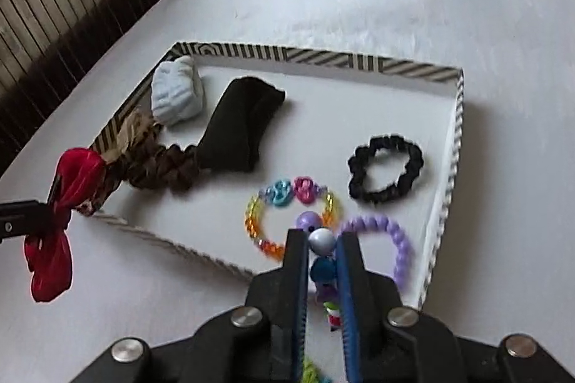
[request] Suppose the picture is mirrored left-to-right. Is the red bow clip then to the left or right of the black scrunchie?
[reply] Right
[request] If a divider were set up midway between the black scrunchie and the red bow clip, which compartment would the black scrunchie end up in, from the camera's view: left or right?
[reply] Right
